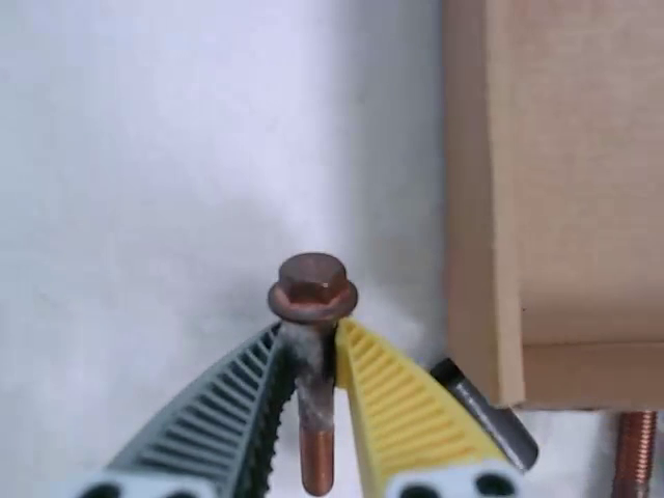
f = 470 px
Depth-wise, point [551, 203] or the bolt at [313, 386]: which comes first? bolt at [313, 386]
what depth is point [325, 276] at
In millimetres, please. 105
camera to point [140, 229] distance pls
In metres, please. 0.153
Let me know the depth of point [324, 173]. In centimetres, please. 15.3
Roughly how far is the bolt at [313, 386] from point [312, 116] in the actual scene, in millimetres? 85
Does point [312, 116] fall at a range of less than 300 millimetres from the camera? Yes.
